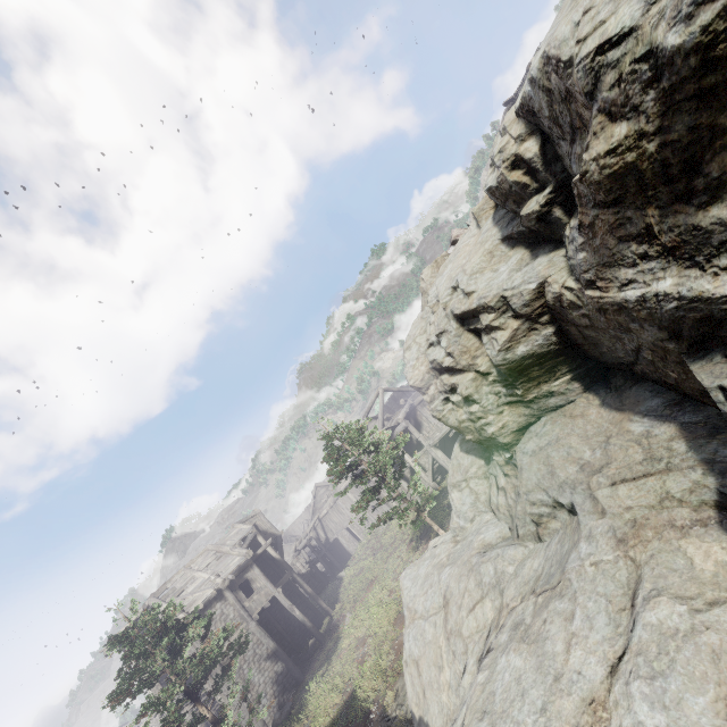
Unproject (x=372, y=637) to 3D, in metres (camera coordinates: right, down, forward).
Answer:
(0.38, 12.13, 16.08)

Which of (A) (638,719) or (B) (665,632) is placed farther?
(B) (665,632)

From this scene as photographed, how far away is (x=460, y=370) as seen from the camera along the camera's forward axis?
8.23m

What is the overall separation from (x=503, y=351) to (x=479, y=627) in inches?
210

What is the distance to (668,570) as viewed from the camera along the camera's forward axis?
4.02m

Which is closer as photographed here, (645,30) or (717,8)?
(717,8)

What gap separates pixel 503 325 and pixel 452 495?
7.01m

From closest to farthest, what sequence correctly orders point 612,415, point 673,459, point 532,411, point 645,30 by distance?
point 645,30
point 673,459
point 612,415
point 532,411

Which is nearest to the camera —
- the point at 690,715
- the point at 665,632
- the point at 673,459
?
the point at 690,715

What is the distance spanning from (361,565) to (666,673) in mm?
30605

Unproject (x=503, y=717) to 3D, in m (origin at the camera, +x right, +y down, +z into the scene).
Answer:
(1.60, 4.03, 4.14)

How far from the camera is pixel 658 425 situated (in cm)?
491

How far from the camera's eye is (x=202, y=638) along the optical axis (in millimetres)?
15914

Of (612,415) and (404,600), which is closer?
(612,415)

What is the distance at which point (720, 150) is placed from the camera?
2.48m

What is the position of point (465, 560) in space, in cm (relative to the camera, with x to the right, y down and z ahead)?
(236, 458, 845)

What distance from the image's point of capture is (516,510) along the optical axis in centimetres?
771

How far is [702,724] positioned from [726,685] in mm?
383

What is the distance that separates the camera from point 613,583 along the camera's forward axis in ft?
14.5

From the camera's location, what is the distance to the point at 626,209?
3.32 metres

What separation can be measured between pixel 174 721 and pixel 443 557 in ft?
41.9

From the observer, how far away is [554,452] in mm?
6527

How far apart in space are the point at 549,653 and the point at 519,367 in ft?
13.3
